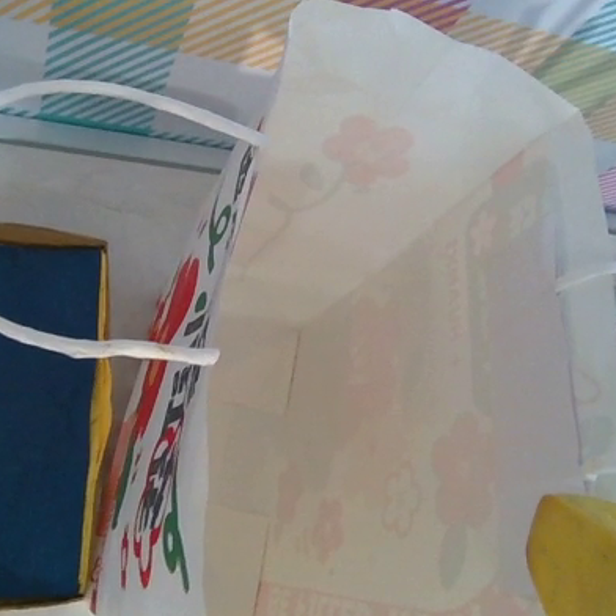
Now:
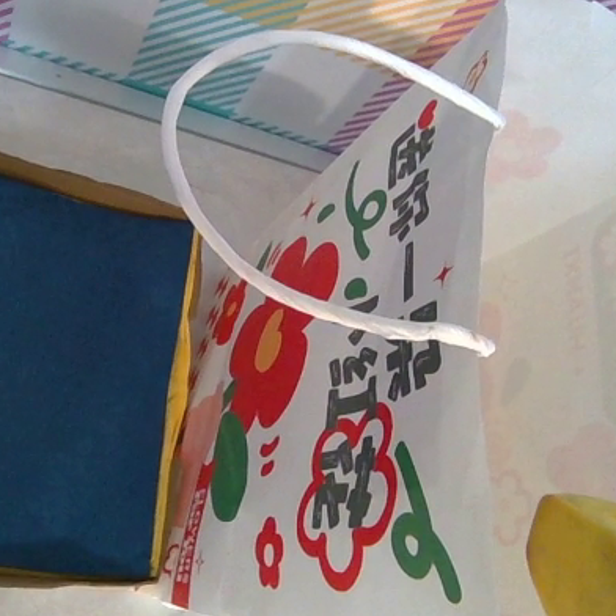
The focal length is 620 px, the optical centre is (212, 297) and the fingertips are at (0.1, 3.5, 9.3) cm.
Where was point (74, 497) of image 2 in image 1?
[2, 526]
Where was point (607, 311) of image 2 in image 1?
[475, 301]
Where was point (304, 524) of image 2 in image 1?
[136, 528]
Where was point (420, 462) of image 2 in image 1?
[179, 465]
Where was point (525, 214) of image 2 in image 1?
[405, 210]
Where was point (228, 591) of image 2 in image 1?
[109, 596]
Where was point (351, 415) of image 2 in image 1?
[173, 423]
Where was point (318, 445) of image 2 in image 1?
[153, 453]
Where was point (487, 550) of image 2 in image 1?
[200, 542]
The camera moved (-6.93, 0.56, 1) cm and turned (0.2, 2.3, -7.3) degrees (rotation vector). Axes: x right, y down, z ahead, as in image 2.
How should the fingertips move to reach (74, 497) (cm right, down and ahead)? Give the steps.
Match in image 1: (2, 526)
Lens distortion: small
Corrected for the turn = (2, 526) rotated by (-0.2, -2.3, 7.3) degrees = (-55, 501)
Disparity in x = -55 - 74 = -129 px
Pixels from centre = -55 - 212 = -267 px
Depth = (focal length * move right - pixels from centre * move ahead) / disparity = (620 * (-6.93) - (-267) * 1) / (-129) = (-4296.6 - (-267)) / (-129) = -4029.6 / (-129) = 31.2 cm
Right of the camera = (x - centre x) * depth / focal length = (74 - 212) * 31.2 / 620 = -6.9 cm
Down from the camera = (y - centre y) * depth / focal length = (497 - 297) * 31.2 / 620 = 10.1 cm
Offset = (right, down, depth) - fingertips = (-6.9, 10.1, 31.2) - (0.1, 3.5, 9.3) = (-7.0, 6.6, 21.9) cm
Between the fingers? no
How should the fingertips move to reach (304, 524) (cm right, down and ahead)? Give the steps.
Match in image 1: (136, 528)
Lens distortion: small
Corrected for the turn = (136, 528) rotated by (-0.2, -2.3, 7.3) degrees = (81, 519)
Disparity in x = 81 - 304 = -223 px
Pixels from centre = 81 - 212 = -131 px
Depth = (focal length * move right - pixels from centre * move ahead) / disparity = (620 * (-6.93) - (-131) * 1) / (-223) = (-4296.6 - (-131)) / (-223) = -4165.6 / (-223) = 18.7 cm
Right of the camera = (x - centre x) * depth / focal length = (304 - 212) * 18.7 / 620 = 2.8 cm
Down from the camera = (y - centre y) * depth / focal length = (524 - 297) * 18.7 / 620 = 6.8 cm
Offset = (right, down, depth) - fingertips = (2.8, 6.8, 18.7) - (0.1, 3.5, 9.3) = (2.7, 3.3, 9.4) cm
Between the fingers? no
